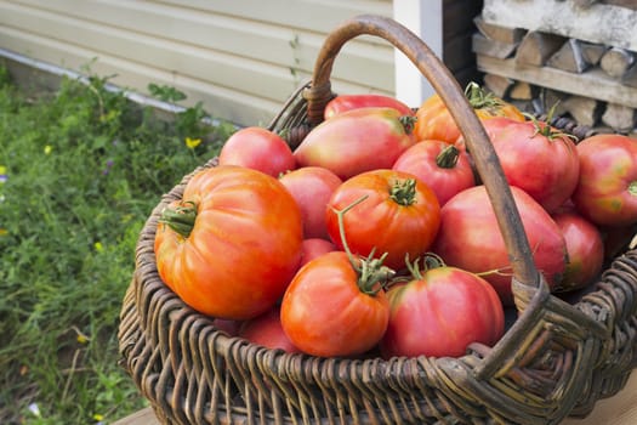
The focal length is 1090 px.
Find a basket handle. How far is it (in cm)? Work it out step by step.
Position in the image: (456, 112)
Edges: (345, 22), (539, 284)
Size in the image = √((539 - 345)² + (284 - 22)²) = 326 px
Real size ≈ 21.9 cm
Distance = focal length · real size / size in the image = 1090 · 21.9 / 326 = 73.2 cm
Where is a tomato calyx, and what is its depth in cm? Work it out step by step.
Position in the image: (368, 265)
Edges: (342, 209), (377, 292)
Size in the image = √((377 - 342)² + (292 - 209)²) = 90 px
Real size ≈ 6.1 cm
Distance = focal length · real size / size in the image = 1090 · 6.1 / 90 = 73.9 cm
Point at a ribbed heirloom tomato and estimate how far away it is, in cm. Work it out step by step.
Position in the image: (229, 242)
Edges: (202, 312), (260, 171)
Size in the image = √((260 - 202)² + (312 - 171)²) = 152 px
Real size ≈ 10.9 cm
Distance = focal length · real size / size in the image = 1090 · 10.9 / 152 = 78.2 cm
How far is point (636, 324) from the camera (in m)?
0.783
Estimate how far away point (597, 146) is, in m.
0.874
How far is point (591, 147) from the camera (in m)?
0.878
